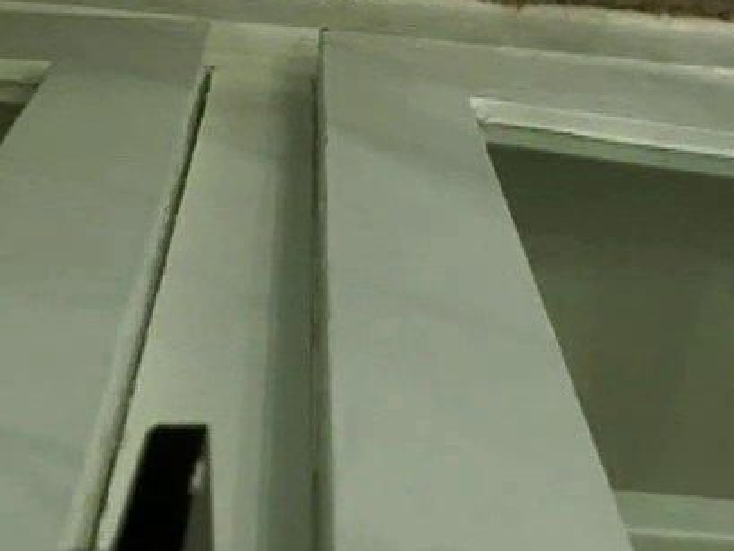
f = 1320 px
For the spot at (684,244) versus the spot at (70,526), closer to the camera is the spot at (70,526).
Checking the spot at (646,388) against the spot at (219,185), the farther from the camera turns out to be the spot at (646,388).
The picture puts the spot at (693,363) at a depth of six hundred forty-four millimetres.
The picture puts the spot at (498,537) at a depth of two hundred fifty-five millimetres.
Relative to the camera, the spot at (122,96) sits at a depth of four hundred eighty-five millimetres.
